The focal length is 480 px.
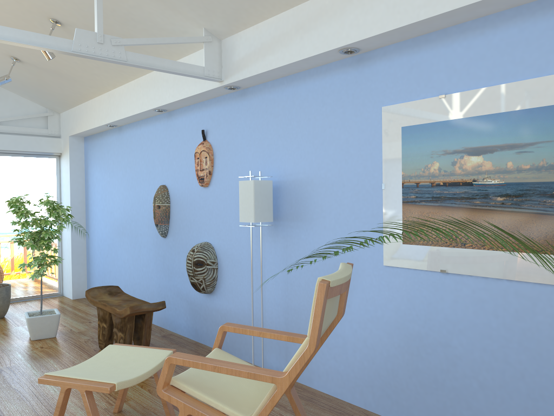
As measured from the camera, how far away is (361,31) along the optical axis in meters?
2.70

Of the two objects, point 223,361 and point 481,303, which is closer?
point 223,361

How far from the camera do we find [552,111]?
7.02 feet

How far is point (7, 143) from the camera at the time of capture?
20.4 ft

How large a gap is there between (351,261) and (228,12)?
1.91m

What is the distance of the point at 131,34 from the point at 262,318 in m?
2.57

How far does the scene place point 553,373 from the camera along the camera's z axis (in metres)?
2.17

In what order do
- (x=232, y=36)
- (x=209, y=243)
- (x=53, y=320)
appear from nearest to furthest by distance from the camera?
(x=232, y=36)
(x=209, y=243)
(x=53, y=320)

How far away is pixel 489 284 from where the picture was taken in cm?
238

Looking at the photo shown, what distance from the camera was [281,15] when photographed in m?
3.19

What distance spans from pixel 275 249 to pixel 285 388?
166 cm

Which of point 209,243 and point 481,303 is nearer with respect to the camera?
point 481,303

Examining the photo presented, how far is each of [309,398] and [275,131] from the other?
188 centimetres

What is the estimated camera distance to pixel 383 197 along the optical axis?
284 centimetres

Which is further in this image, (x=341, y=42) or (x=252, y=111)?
(x=252, y=111)

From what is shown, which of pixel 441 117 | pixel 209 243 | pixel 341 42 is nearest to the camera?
pixel 441 117

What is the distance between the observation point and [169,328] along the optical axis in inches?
192

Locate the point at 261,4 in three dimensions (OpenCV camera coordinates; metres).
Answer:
(-0.10, -1.34, 3.16)

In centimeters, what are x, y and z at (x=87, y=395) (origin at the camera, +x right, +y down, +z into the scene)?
(-93, 92, 236)

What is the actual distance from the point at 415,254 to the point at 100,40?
7.77 ft

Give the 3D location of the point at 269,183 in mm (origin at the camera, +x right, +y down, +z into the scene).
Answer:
(-57, -178, 3468)

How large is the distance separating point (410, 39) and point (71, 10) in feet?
9.13

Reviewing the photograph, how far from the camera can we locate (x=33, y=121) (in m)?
6.52
